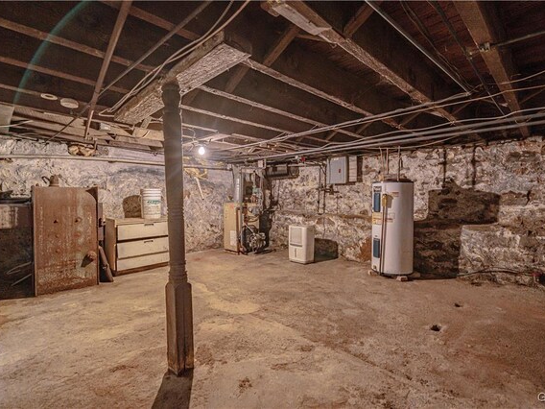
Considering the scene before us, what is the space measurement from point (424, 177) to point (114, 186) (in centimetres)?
559

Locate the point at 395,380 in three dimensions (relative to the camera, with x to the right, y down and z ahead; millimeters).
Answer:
(868, 1243, 1930)

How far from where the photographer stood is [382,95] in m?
2.95

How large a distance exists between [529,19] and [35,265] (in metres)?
5.28

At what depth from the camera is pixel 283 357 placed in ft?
7.13

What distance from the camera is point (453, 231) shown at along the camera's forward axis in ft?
14.4

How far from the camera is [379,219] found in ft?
14.2

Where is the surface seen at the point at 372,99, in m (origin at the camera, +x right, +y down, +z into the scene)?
(1.03, -1.09, 2.81)

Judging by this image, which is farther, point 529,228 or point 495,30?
point 529,228

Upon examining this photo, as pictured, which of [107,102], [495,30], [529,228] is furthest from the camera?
[529,228]

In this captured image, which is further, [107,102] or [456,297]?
[456,297]

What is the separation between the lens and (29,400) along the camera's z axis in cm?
168

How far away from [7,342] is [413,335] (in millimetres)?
3680

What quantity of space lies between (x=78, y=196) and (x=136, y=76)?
244cm

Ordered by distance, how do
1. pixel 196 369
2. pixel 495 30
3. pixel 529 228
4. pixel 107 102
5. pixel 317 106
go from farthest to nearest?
pixel 529 228 > pixel 317 106 > pixel 107 102 > pixel 196 369 > pixel 495 30

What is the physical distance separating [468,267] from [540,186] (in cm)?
145

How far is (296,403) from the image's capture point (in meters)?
1.69

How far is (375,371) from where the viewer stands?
2.03 meters

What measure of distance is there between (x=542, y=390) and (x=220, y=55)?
3.01 meters

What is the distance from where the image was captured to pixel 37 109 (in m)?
2.55

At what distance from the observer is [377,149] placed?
5.00m

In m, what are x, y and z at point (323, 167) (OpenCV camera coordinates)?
(1.12, -0.81, 5.95)

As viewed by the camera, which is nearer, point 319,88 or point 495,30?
point 495,30
